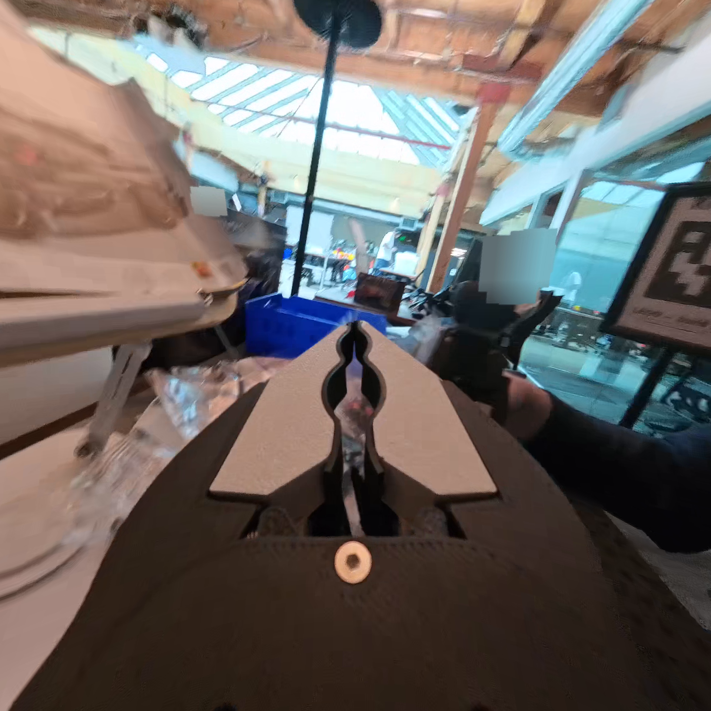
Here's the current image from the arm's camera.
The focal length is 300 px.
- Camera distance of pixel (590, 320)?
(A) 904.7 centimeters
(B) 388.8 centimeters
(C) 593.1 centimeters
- (B) 388.8 centimeters
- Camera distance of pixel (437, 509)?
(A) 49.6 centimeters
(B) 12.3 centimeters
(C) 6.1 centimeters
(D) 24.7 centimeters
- (C) 6.1 centimeters
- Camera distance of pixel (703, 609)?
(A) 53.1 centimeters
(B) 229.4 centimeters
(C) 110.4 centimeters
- (C) 110.4 centimeters
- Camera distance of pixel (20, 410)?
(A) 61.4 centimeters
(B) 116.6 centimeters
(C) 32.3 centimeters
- (C) 32.3 centimeters
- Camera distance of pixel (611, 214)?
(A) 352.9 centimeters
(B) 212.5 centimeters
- (A) 352.9 centimeters
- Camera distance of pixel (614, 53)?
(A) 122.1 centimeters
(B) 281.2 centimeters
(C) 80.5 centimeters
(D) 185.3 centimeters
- (B) 281.2 centimeters
